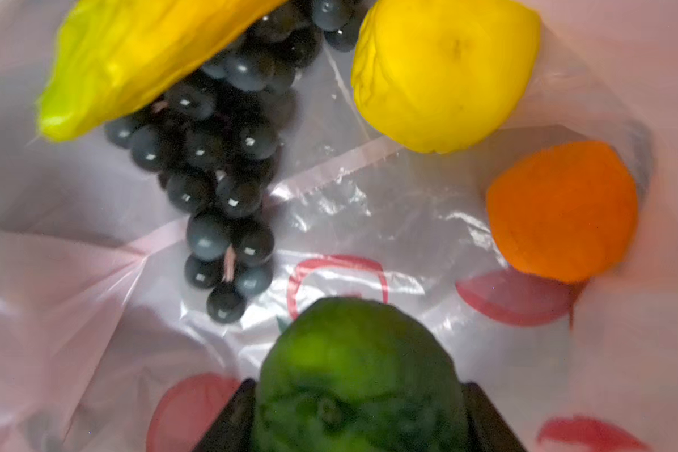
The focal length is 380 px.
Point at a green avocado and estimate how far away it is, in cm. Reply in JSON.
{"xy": [361, 429], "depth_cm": 6.7}
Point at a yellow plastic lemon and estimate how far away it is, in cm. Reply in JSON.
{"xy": [445, 56], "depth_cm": 11.9}
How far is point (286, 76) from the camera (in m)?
0.162
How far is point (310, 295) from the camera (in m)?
0.189
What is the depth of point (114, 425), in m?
0.196
